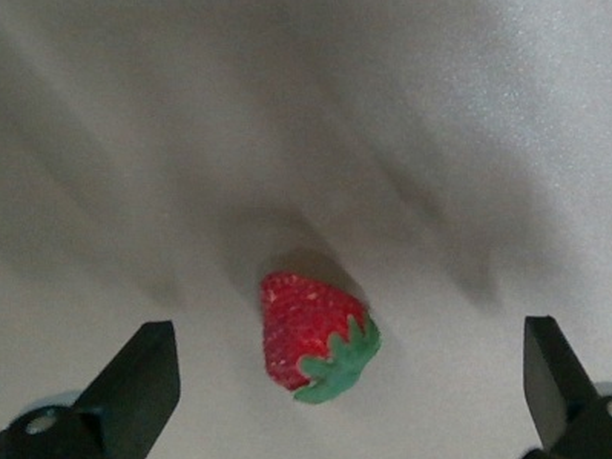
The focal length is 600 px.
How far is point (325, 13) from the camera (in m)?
0.15
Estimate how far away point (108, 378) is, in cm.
12.4
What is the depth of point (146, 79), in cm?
15.8
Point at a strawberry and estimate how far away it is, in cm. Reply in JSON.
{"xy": [321, 336], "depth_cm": 15.5}
